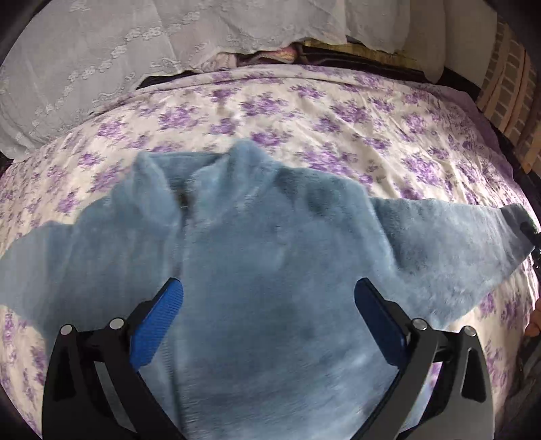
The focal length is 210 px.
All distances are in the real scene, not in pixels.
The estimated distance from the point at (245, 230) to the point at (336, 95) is 33.0 cm.
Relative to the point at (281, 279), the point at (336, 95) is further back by 18.6 cm.
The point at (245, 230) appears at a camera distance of 16.5 cm.
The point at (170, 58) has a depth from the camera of 38.8 cm.
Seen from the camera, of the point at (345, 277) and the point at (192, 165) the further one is the point at (192, 165).
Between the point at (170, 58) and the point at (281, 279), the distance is 60.8 cm.
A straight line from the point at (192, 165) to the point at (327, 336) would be 20.5 cm long.
